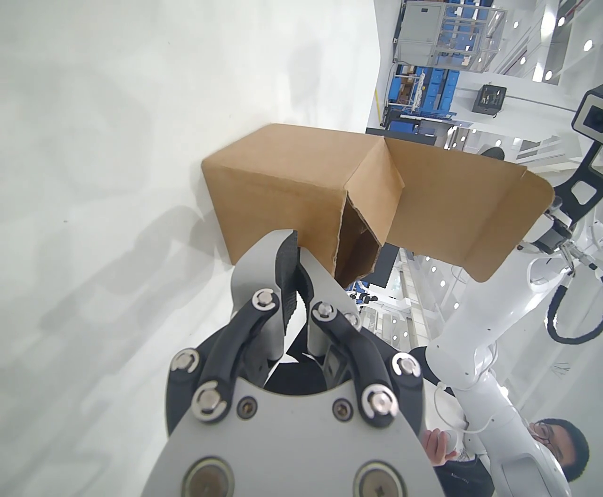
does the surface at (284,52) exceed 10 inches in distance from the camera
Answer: No.
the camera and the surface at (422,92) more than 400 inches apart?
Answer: No.
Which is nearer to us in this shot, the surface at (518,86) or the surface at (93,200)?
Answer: The surface at (93,200).
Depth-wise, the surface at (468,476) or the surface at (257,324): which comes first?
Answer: The surface at (257,324).
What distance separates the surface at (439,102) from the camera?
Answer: 232.1 inches.
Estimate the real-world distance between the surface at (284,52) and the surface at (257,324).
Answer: 7.6 inches.
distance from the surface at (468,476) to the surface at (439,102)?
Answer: 312.3 inches.
